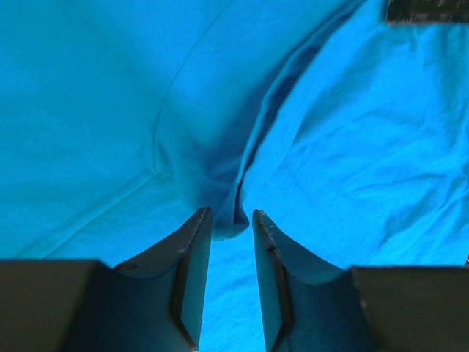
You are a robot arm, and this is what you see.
- What is the fingertip distance to the turquoise t-shirt at 220,183 in centimetres?
- 2.8 cm
